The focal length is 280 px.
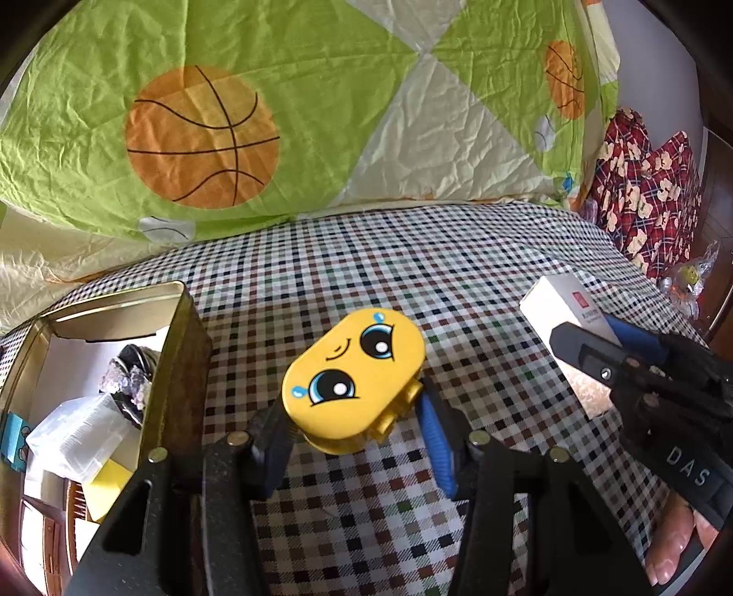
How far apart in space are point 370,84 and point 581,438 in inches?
13.84

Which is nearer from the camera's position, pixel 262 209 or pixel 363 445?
pixel 363 445

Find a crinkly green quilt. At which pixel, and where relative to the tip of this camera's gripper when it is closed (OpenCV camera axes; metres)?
[275, 115], offset (-0.078, -0.222, 0.078)

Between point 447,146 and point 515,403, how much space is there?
11.84 inches

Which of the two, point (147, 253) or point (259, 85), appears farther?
point (147, 253)

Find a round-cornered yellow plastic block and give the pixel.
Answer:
[352,380]

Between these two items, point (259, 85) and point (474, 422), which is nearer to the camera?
point (474, 422)

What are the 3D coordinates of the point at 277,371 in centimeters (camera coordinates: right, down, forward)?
(-5.1, 3.7, 17.0)

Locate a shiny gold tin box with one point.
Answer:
[178, 357]

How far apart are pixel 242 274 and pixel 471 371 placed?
0.212 meters

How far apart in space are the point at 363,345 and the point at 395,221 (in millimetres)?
250

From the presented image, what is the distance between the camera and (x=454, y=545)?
0.301 feet

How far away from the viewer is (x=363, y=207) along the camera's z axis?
0.323 m

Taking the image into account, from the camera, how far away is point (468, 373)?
0.167m

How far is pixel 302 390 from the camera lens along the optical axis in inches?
3.78

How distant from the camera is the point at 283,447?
0.277ft

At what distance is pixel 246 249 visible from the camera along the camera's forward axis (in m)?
0.281

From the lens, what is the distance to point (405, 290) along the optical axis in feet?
0.752

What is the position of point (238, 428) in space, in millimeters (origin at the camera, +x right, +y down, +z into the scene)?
(-68, 65, 139)

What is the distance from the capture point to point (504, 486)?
0.054m
